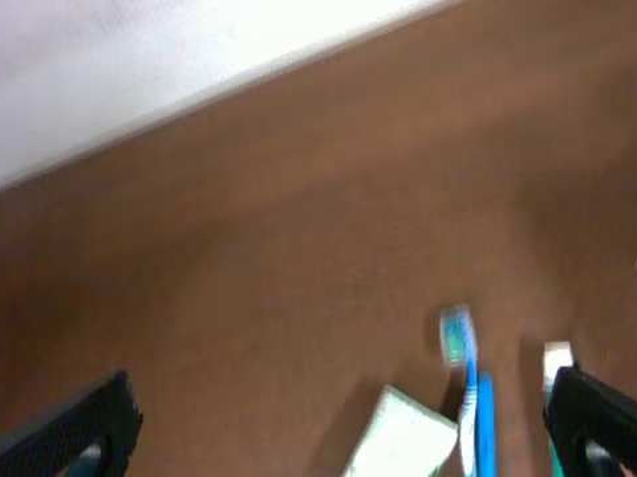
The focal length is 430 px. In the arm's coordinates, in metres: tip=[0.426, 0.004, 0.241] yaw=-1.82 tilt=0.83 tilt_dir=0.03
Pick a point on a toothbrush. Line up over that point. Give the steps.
Toothbrush: at (455, 319)
Going straight down, the gripper lands at: (438, 388)
Gap right in the image: about 0.016 m
Gap up in the image: about 0.051 m
Image right, in the arm's axes = (cos(yaw), sin(yaw)) = (cos(-1.82), sin(-1.82)) = (-0.247, -0.969)
Image up, in the arm's axes = (-sin(yaw), cos(yaw)) = (0.969, -0.247)
Move = gap right * image right + gap up * image up = 0.016 * (-0.247, -0.969) + 0.051 * (0.969, -0.247) = (0.045, -0.028) m
Target = tip + move = (0.426, 0.004) + (0.045, -0.028) = (0.471, -0.024) m
Length of the move = sqrt(0.045^2 + (-0.028)^2) = 0.053 m
Lined up to begin with (within 0.02 m)? 0.053 >= 0.02, so no
